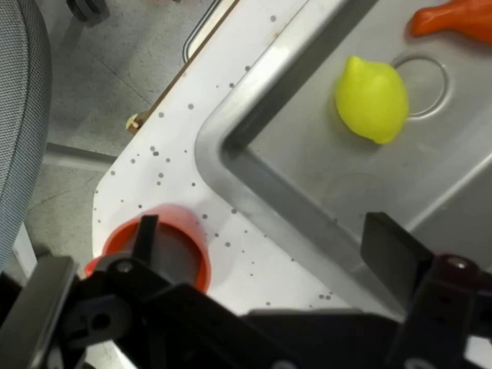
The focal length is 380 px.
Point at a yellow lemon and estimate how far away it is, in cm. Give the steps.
Position in the image: (371, 100)
Edges: (358, 135), (386, 64)
Size in the image = √((386 - 358)² + (135 - 64)²) = 76 px
Actual size ≈ 4.5 cm
Distance = focal length × actual size / size in the image = 380 × 4.5 / 76 = 22.5 cm
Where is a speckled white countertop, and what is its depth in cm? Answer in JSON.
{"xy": [174, 141], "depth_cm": 21.8}
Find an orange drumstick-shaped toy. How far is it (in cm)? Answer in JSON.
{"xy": [482, 23], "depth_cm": 22.0}
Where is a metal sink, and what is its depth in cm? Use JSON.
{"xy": [215, 159], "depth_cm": 21.4}
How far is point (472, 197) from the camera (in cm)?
25.4
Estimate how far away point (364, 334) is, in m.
0.088
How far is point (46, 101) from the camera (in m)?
0.358
